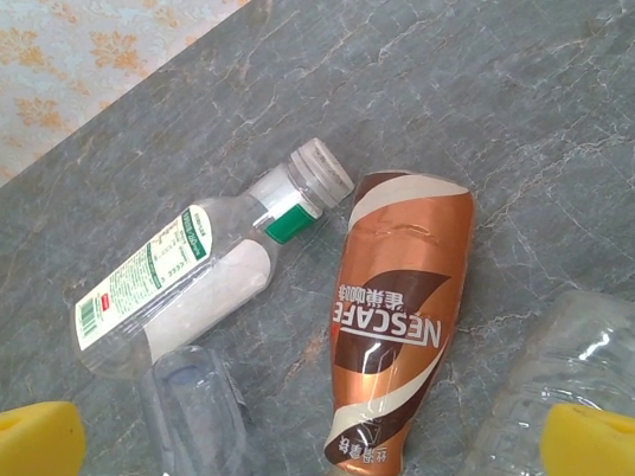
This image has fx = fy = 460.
- Suppose a light puff of air blows the orange-brown bottle seen at <396, 326> slightly toward the camera's right. Do the orange-brown bottle seen at <396, 326> and the white-green bottle seen at <183, 267> end up closer together or further apart?
- Further apart.
- If your gaze crosses the photo side to side and lands on the white-green bottle seen at <183, 267> later than the orange-brown bottle seen at <396, 326>, which edge is it heading toward, left or right?
- Left.
